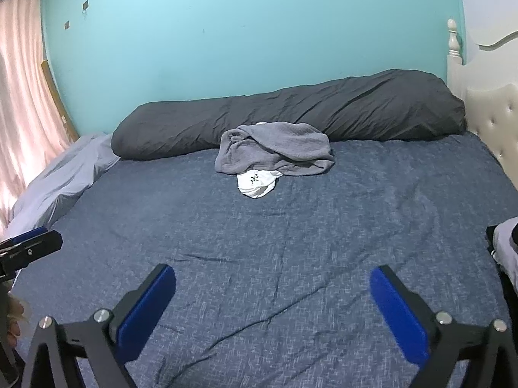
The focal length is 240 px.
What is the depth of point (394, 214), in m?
0.584
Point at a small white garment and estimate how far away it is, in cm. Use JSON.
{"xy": [254, 183], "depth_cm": 77.2}
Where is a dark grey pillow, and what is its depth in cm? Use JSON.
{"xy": [385, 105], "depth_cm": 81.5}
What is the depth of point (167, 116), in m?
1.078
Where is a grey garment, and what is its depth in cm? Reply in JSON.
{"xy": [288, 148], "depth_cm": 82.0}
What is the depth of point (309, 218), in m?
0.638
